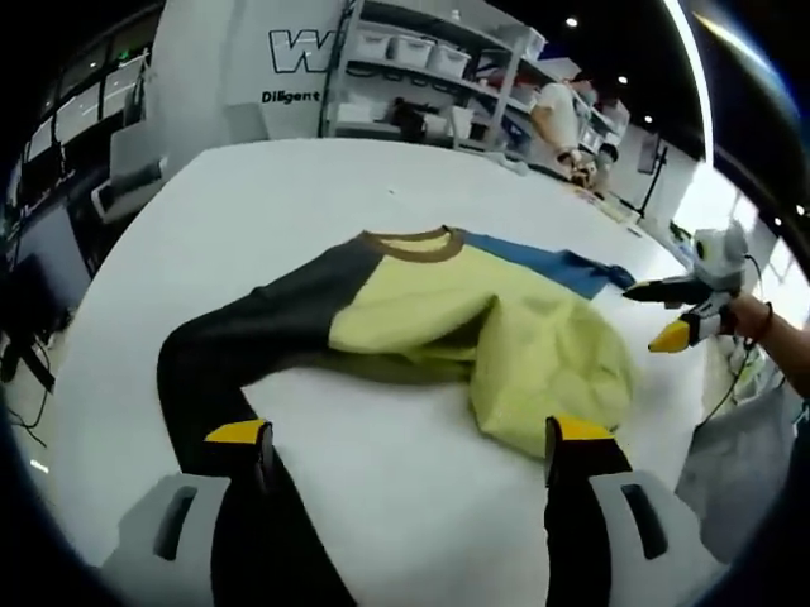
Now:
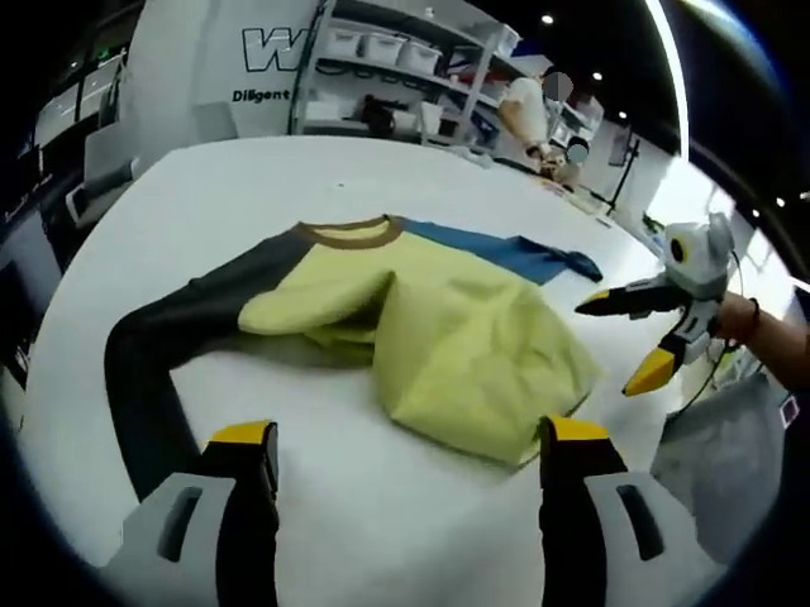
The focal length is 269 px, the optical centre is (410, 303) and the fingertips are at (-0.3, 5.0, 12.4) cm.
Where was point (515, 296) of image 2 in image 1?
[571, 311]
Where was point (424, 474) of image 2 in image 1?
[513, 485]
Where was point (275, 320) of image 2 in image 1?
[368, 337]
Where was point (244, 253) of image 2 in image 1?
[309, 262]
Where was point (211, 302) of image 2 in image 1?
[285, 315]
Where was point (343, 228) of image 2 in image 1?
[408, 239]
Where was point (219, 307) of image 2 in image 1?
[294, 321]
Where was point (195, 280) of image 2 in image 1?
[260, 288]
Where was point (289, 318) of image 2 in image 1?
[387, 337]
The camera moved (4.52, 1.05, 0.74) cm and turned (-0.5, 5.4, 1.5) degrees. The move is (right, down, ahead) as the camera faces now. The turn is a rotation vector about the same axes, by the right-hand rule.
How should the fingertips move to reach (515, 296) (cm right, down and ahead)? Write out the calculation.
Same point in image 1: (571, 311)
Lens distortion: too large to triangulate
Depth ≈ 29.8 cm
Right of the camera ≈ 12.3 cm
Down from the camera ≈ -0.8 cm
Offset = (right, down, depth) − fingertips = (12.3, -0.8, 29.8) − (-0.3, 5.0, 12.4) = (12.6, -5.8, 17.4) cm
Between the fingers? no
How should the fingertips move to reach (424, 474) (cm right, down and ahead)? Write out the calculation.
Same point in image 1: (513, 485)
Lens distortion: too large to triangulate
Depth ≈ 13.6 cm
Right of the camera ≈ 0.8 cm
Down from the camera ≈ 10.2 cm
Offset = (right, down, depth) − fingertips = (0.8, 10.2, 13.6) − (-0.3, 5.0, 12.4) = (1.1, 5.2, 1.2) cm
Between the fingers? no
